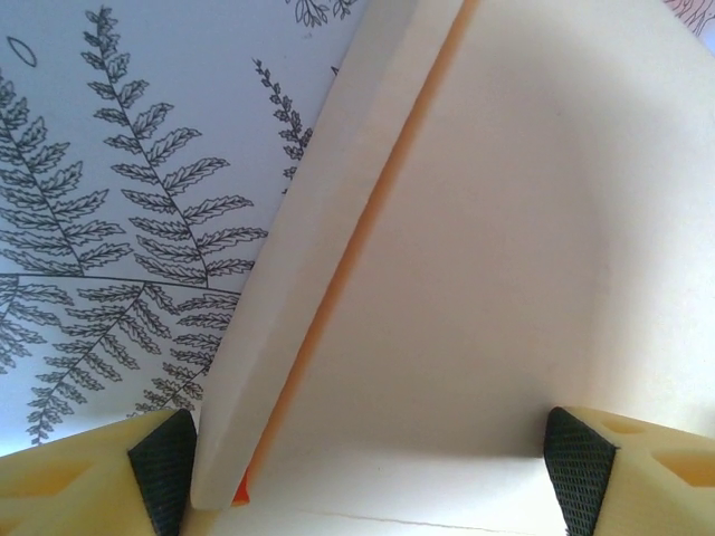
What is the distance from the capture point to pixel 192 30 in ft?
0.27

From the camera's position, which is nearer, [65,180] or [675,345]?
[65,180]

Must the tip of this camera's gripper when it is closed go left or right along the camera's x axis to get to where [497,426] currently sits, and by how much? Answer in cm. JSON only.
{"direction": "right", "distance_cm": 2.8}

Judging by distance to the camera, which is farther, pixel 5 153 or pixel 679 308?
pixel 679 308

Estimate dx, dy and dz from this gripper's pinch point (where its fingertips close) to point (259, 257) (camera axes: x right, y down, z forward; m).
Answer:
(-0.024, -0.037, 0.002)

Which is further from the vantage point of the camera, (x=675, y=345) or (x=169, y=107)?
(x=675, y=345)

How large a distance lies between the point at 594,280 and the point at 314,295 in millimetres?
63

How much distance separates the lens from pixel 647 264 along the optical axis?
0.10 m

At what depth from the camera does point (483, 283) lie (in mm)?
85

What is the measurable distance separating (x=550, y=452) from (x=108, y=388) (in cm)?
9.9

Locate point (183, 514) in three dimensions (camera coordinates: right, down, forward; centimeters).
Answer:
(-3.7, 5.1, 8.9)

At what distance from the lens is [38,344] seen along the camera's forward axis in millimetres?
91

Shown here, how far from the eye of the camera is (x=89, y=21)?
0.256ft

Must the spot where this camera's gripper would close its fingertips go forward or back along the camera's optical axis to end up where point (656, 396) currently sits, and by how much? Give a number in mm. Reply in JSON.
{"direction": "forward", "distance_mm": 19}

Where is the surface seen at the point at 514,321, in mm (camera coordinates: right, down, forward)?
(31, 11, 89)

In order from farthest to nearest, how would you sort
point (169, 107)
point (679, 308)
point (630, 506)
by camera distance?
point (679, 308) > point (169, 107) > point (630, 506)

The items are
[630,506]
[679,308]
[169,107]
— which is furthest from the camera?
[679,308]

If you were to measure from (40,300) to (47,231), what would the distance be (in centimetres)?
1.5

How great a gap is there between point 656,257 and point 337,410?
81 mm

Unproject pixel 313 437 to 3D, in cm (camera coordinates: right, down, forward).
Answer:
(-0.9, 3.1, 7.9)

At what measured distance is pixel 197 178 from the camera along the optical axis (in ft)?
0.30

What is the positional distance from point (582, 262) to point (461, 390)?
3.7 centimetres

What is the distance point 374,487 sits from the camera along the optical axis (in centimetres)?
8.7

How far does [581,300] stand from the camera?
9.4cm

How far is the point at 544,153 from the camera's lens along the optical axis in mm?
83

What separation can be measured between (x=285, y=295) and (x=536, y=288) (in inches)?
2.03

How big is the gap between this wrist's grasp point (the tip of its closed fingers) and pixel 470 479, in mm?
26
